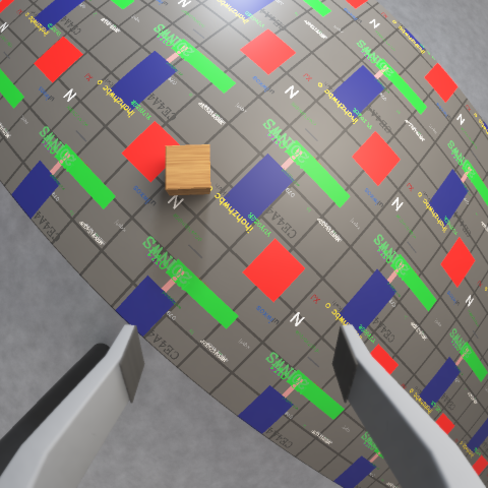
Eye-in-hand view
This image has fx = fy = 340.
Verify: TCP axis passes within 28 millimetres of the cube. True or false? false
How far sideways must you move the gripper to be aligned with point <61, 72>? 235 millimetres left
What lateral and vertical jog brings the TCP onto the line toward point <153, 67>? 108 millimetres left; 150 millimetres up
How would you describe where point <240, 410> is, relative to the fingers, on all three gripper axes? 0 millimetres right; 258 millimetres down; 174 millimetres forward
